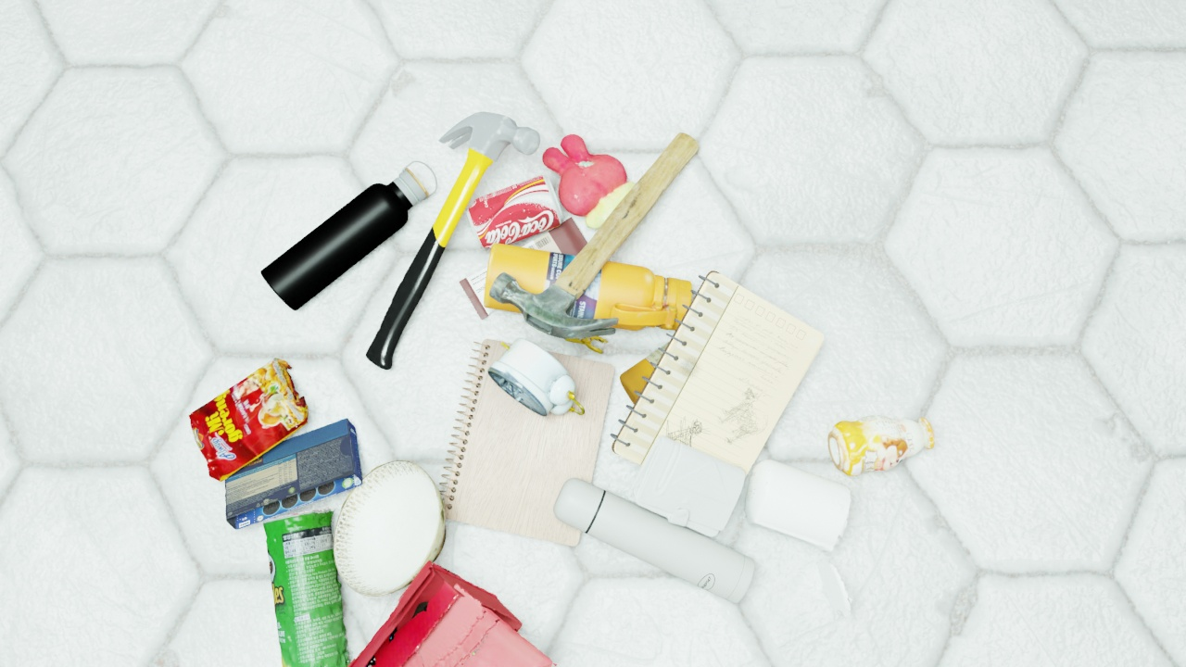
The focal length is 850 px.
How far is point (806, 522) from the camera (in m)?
0.882
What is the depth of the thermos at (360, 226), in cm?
101.0
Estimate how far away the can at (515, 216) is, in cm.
100.8
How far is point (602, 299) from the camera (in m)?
0.934
